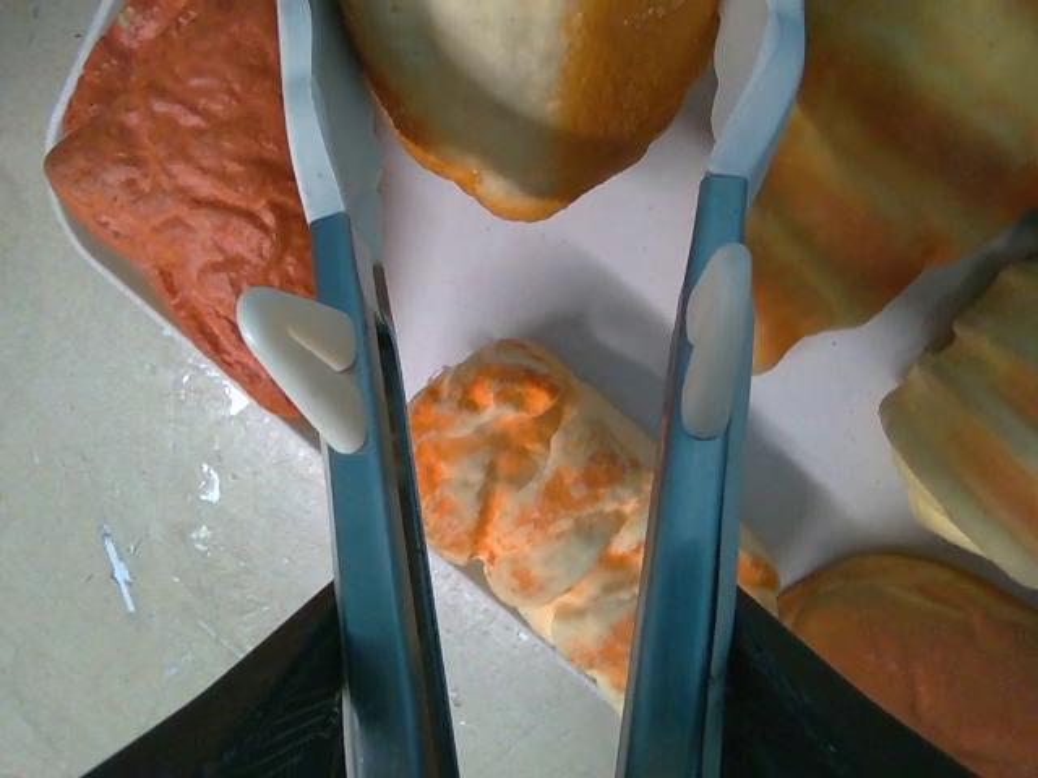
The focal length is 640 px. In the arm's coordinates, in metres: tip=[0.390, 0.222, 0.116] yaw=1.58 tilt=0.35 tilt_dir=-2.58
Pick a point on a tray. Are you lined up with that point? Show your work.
Tray: at (536, 276)
Where the gripper would land: (575, 477)
Error right in the image ≈ -0.017 m
Error up in the image ≈ 0.046 m
Image right, in the arm's axes = (cos(yaw), sin(yaw)) = (cos(1.58), sin(1.58)) = (-0.009, 1.000)
Image up, in the arm's axes = (-sin(yaw), cos(yaw)) = (-1.000, -0.009)
Move = error right * image right + error up * image up = -0.017 * (-0.009, 1.000) + 0.046 * (-1.000, -0.009) = (-0.046, -0.017) m
Target = tip + move = (0.390, 0.222) + (-0.046, -0.017) = (0.344, 0.205) m
Length of the move = sqrt((-0.046)^2 + (-0.017)^2) = 0.049 m
Lined up (within 0.02 m)? 0.049 >= 0.02, so no
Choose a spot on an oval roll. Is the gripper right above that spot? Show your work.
Oval roll: at (519, 83)
Where the gripper would land: (575, 477)
Error right in the image ≈ -0.006 m
Error up in the image ≈ 0.081 m
Image right, in the arm's axes = (cos(yaw), sin(yaw)) = (cos(1.58), sin(1.58)) = (-0.009, 1.000)
Image up, in the arm's axes = (-sin(yaw), cos(yaw)) = (-1.000, -0.009)
Move = error right * image right + error up * image up = -0.006 * (-0.009, 1.000) + 0.081 * (-1.000, -0.009) = (-0.081, -0.007) m
Target = tip + move = (0.390, 0.222) + (-0.081, -0.007) = (0.309, 0.215) m
Length of the move = sqrt((-0.081)^2 + (-0.007)^2) = 0.081 m
Lined up (within 0.02 m)? 0.081 >= 0.02, so no
